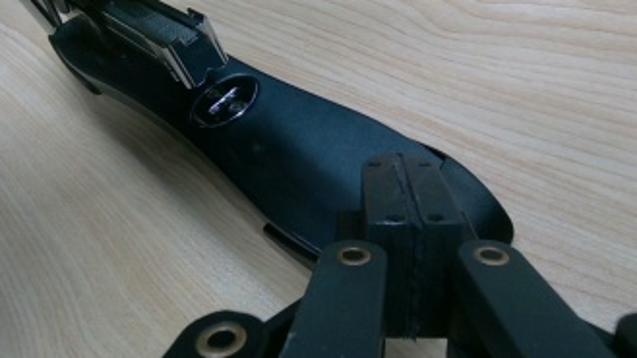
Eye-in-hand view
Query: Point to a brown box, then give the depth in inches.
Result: No brown box in view.
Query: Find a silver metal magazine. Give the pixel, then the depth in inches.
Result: (157, 31), 6 inches
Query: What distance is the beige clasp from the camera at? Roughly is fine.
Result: Not in frame.
